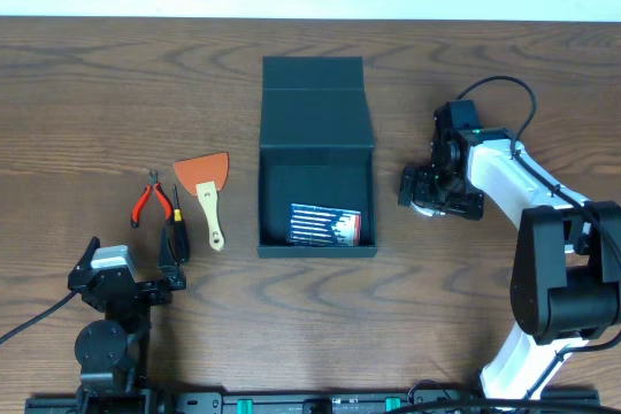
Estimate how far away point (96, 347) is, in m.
0.578
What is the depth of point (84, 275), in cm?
69.5
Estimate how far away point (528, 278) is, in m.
0.509
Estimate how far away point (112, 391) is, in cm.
61.7
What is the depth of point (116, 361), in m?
0.576
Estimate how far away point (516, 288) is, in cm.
53.6
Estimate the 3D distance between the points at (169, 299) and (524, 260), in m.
0.460
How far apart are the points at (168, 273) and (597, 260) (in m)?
0.512
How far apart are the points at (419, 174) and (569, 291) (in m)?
0.396
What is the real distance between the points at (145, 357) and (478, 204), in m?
0.570
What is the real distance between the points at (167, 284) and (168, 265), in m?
0.050
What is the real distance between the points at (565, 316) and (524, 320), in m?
0.040
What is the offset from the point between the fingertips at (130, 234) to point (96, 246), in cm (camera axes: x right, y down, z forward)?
-4.5, 1.7, -1.2
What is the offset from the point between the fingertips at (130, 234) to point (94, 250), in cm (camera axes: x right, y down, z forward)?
-4.4, 2.2, -1.7
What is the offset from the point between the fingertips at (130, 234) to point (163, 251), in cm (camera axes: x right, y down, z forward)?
5.9, 2.1, -4.1
